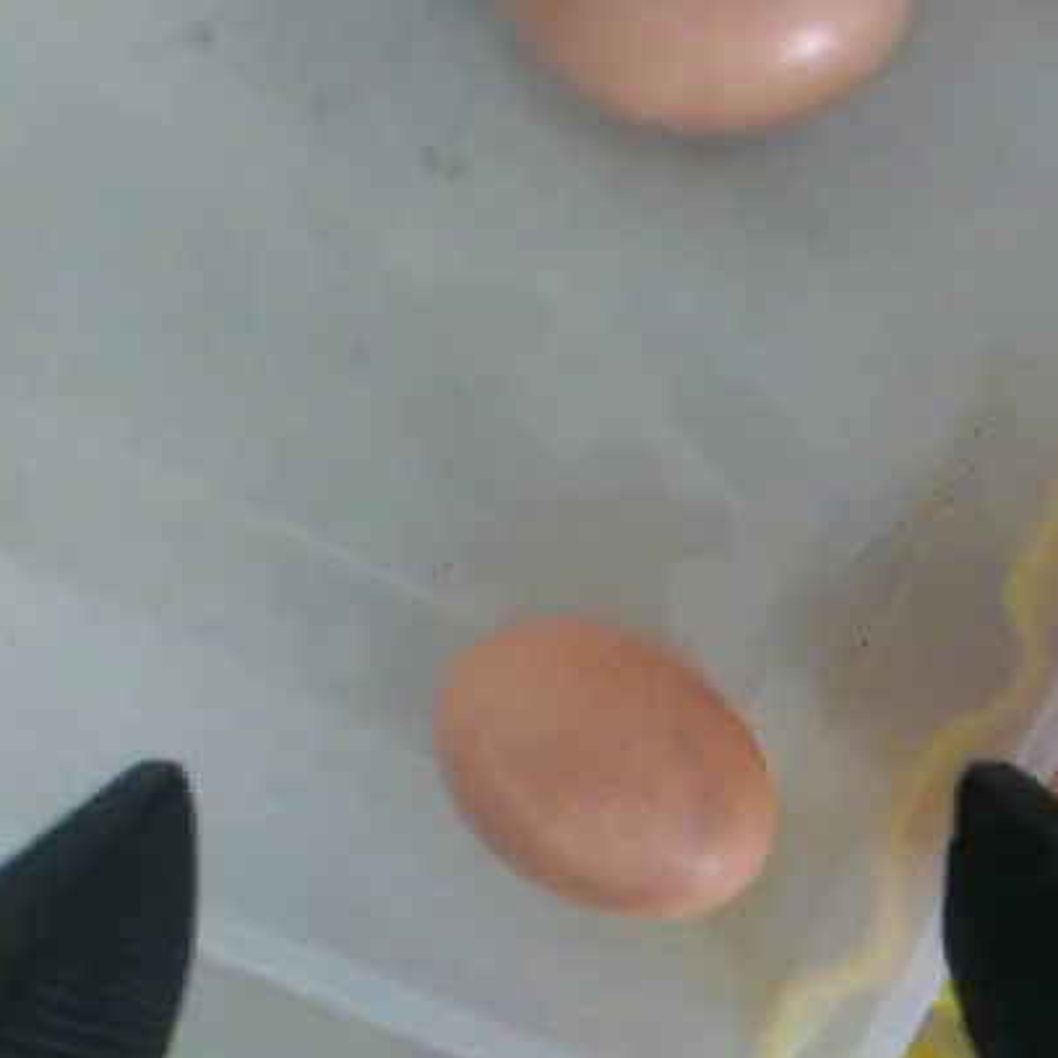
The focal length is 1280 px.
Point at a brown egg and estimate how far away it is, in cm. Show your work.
Location: (603, 770)
Edge pixels: (443, 688), (767, 850)
Size in the image = √((767 - 443)² + (850 - 688)²) = 362 px
Real size ≈ 5.9 cm
Distance = focal length × real size / size in the image = 1280 × 5.9 / 362 = 20.9 cm
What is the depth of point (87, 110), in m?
0.21
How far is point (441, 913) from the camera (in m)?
0.24
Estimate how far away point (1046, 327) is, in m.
0.23
